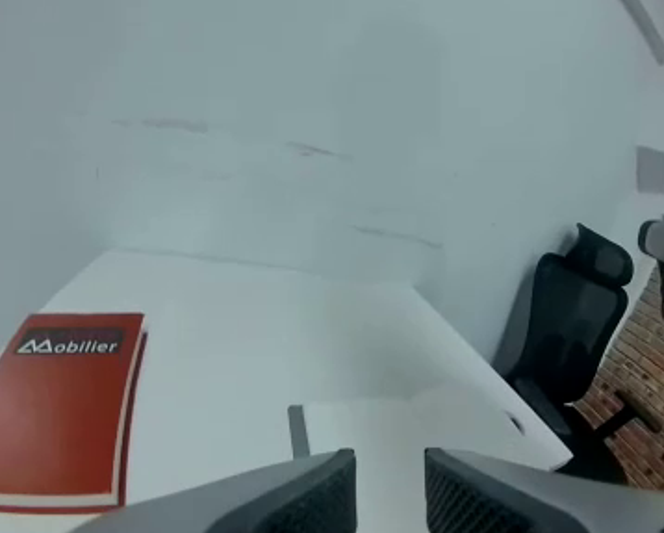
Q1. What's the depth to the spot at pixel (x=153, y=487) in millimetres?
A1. Roughly 175 mm.

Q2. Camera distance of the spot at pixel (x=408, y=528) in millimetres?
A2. Roughly 168 mm.

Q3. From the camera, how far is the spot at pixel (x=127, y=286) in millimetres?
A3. Roughly 454 mm.

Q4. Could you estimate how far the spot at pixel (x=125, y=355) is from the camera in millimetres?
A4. Roughly 273 mm.

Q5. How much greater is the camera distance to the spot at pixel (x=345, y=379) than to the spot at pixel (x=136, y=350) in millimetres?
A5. Roughly 71 mm.

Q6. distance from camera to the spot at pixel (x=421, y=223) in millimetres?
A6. Roughly 720 mm.

